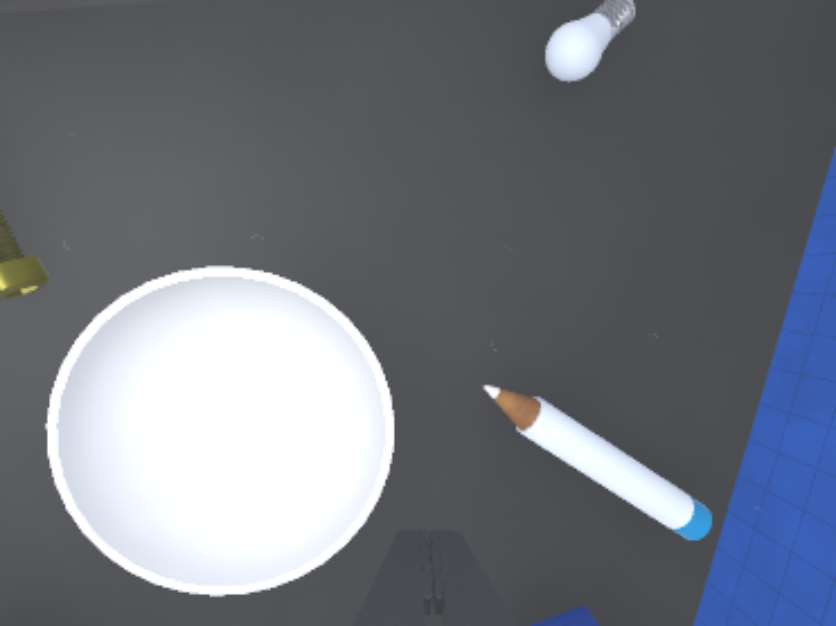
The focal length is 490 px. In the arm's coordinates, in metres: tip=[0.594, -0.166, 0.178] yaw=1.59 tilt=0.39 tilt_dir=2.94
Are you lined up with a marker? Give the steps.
Marker: pixel (605, 462)
Going straight down, the gripper lands at: (391, 419)
Offset right in the picture ≈ 0.081 m
Offset up in the picture ≈ -0.014 m
Picture right, in the arm's axes = (cos(yaw), sin(yaw)) = (cos(1.59), sin(1.59)) = (-0.019, 1.000)
Picture up, in the arm's axes = (-sin(yaw), cos(yaw)) = (-1.000, -0.019)
Move = offset right × picture right + offset up × picture up = 0.081 × (-0.019, 1.000) + (-0.014) × (-1.000, -0.019) = (0.012, 0.081) m
Goal = tip + move = (0.594, -0.166) + (0.012, 0.081) = (0.606, -0.085) m
Length of the move = √(0.012² + 0.081²) = 0.082 m
Lined up (within 0.02 m)? 0.082 ≥ 0.02, so no
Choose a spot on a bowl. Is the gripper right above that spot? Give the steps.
Bowl: pixel (219, 431)
Going straight down, the gripper lands at: (391, 419)
Offset right in the picture ≈ -0.066 m
Offset up in the picture ≈ -0.003 m
Picture right, in the arm's axes = (cos(yaw), sin(yaw)) = (cos(1.59), sin(1.59)) = (-0.019, 1.000)
Picture up, in the arm's axes = (-sin(yaw), cos(yaw)) = (-1.000, -0.019)
Move = offset right × picture right + offset up × picture up = -0.066 × (-0.019, 1.000) + (-0.003) × (-1.000, -0.019) = (0.004, -0.066) m
Goal = tip + move = (0.594, -0.166) + (0.004, -0.066) = (0.598, -0.232) m
Length of the move = √(0.004² + (-0.066)²) = 0.066 m
Lined up (within 0.02 m)? 0.066 ≥ 0.02, so no
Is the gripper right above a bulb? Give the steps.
Bulb: pixel (587, 39)
Going straight down, the gripper lands at: (391, 419)
Offset right in the picture ≈ 0.064 m
Offset up in the picture ≈ 0.140 m
Picture right, in the arm's axes = (cos(yaw), sin(yaw)) = (cos(1.59), sin(1.59)) = (-0.019, 1.000)
Picture up, in the arm's axes = (-sin(yaw), cos(yaw)) = (-1.000, -0.019)
Move = offset right × picture right + offset up × picture up = 0.064 × (-0.019, 1.000) + 0.140 × (-1.000, -0.019) = (-0.141, 0.061) m
Goal = tip + move = (0.594, -0.166) + (-0.141, 0.061) = (0.453, -0.105) m
Length of the move = √((-0.141)² + 0.061²) = 0.154 m
Lined up (within 0.02 m)? 0.154 ≥ 0.02, so no
